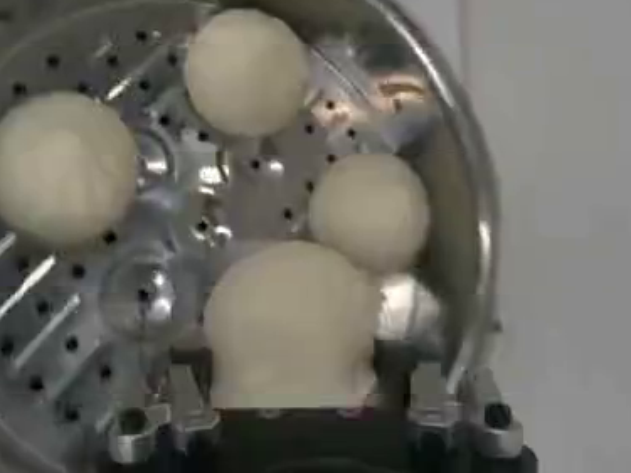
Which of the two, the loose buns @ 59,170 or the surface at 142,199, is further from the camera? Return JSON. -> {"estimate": "surface at 142,199"}
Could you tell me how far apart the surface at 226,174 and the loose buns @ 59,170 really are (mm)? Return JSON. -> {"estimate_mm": 99}
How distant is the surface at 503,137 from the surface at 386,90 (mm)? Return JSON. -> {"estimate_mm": 259}
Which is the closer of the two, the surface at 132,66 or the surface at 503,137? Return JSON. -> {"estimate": "surface at 132,66"}
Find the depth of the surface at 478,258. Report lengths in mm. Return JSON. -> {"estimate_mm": 303}
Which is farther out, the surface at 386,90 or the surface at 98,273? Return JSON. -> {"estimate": "surface at 386,90"}
